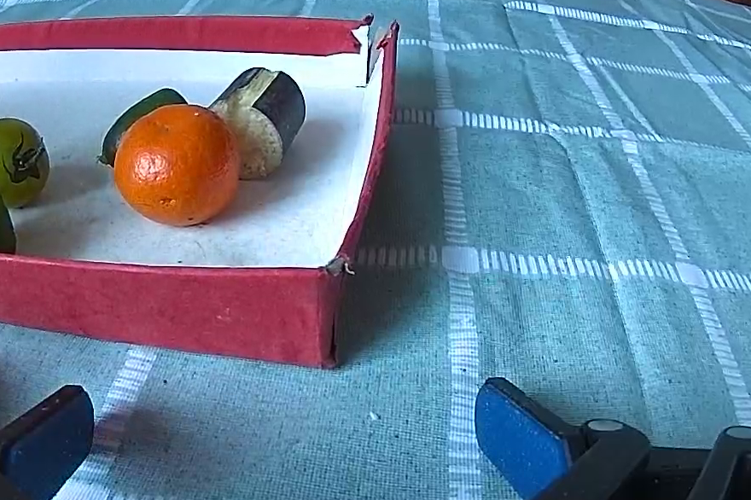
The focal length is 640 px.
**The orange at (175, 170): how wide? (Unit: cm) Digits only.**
4.3

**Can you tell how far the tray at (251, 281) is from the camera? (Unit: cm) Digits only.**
15.3

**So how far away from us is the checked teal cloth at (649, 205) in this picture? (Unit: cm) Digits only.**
23.1

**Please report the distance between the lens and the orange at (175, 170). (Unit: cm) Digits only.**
20.6

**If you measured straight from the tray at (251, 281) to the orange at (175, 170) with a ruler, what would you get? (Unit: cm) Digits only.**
6.7

